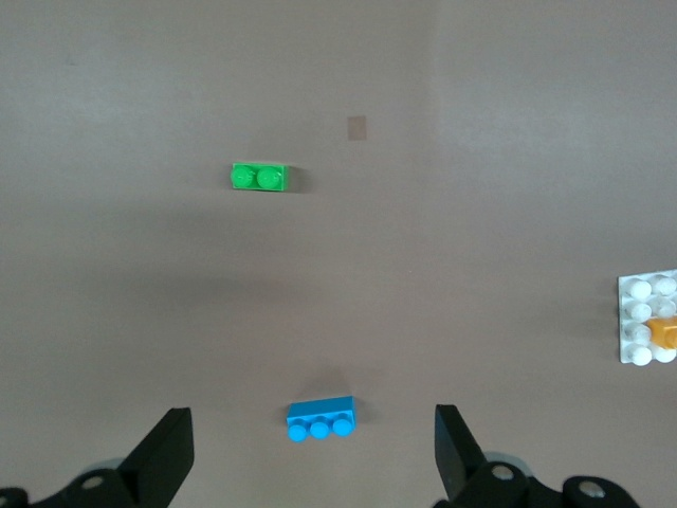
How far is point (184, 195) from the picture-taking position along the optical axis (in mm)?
547

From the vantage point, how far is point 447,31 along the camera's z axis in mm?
490

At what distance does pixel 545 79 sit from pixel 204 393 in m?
0.628

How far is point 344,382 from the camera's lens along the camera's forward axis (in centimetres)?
59.7

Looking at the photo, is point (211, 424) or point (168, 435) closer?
point (168, 435)

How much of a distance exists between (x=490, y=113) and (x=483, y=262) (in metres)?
0.191

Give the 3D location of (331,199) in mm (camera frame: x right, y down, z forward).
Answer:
(-13, -78, 542)

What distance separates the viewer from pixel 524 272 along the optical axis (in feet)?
1.811

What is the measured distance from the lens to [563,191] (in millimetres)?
527

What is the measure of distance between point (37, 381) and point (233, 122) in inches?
19.29

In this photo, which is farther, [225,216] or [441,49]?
[225,216]

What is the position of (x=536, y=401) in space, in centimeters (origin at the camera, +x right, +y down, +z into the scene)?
(28.4, 20.8, 59.2)

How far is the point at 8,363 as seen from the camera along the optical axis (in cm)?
60.8

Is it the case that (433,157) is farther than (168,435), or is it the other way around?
(433,157)

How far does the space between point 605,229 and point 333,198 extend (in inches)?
14.18

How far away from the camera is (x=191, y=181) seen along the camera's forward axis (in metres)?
0.542

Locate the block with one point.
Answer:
[666,334]

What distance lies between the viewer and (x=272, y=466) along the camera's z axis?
633mm
